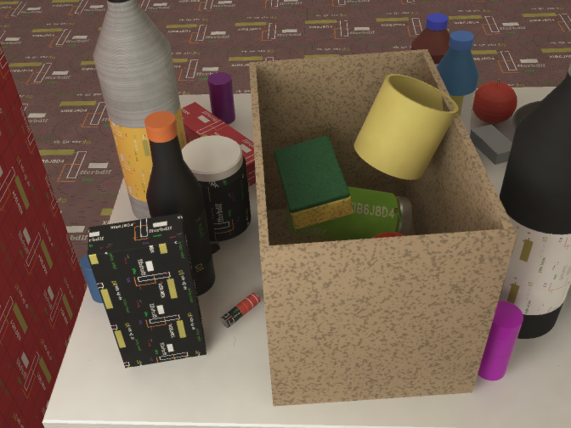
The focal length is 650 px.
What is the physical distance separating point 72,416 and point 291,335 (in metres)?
0.25

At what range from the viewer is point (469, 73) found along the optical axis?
858mm

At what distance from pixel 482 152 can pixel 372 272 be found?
1.604 ft

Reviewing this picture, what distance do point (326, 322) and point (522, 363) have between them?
9.69 inches

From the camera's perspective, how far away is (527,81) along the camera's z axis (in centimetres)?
233.0

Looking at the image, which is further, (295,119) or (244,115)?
(244,115)

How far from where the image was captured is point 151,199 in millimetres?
677

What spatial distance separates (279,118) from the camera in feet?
2.54

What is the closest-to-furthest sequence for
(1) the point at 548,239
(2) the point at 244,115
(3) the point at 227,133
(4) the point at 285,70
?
(1) the point at 548,239 < (4) the point at 285,70 < (3) the point at 227,133 < (2) the point at 244,115

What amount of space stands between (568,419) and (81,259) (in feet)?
1.75

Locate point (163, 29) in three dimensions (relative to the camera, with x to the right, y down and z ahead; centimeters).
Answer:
(-51.6, -78.2, 274.5)

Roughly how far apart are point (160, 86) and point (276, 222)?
0.771ft

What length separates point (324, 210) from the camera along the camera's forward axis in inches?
26.03

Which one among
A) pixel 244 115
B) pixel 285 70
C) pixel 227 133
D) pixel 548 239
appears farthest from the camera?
pixel 244 115

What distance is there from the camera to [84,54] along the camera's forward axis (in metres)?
2.61

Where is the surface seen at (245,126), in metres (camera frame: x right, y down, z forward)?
(-0.063, -0.137, 1.023)

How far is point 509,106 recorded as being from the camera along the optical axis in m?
0.97

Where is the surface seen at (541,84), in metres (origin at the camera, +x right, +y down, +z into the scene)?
(0.890, -0.451, 2.310)

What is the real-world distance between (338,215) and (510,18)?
7.651 ft

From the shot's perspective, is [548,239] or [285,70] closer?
[548,239]

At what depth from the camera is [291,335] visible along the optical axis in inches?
22.88

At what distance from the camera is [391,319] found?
0.57m

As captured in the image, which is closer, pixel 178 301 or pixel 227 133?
pixel 178 301
